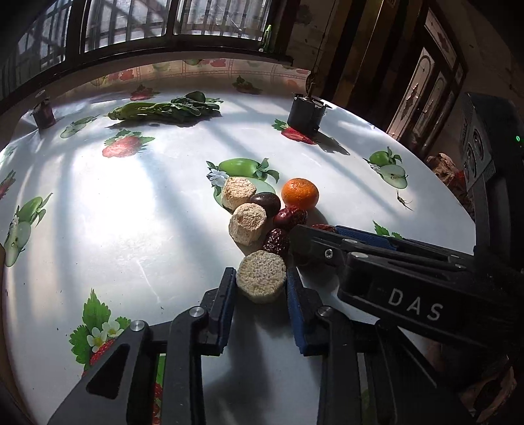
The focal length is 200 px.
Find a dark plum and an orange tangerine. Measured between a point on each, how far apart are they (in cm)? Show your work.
Dark plum: at (266, 203), depth: about 15.3 cm
Orange tangerine: at (300, 193), depth: about 16.4 cm
Gap across the image: about 3.0 cm
Depth gap = 16.4 - 15.3 = 1.1 cm
Distance = sqrt(gap across the image^2 + depth gap^2) = sqrt(3.0^2 + 1.1^2) = 3.2 cm
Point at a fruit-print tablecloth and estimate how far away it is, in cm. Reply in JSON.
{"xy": [130, 203], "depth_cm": 14.7}
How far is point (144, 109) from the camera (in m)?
0.241
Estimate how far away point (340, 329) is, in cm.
6.5
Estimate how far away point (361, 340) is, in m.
0.063
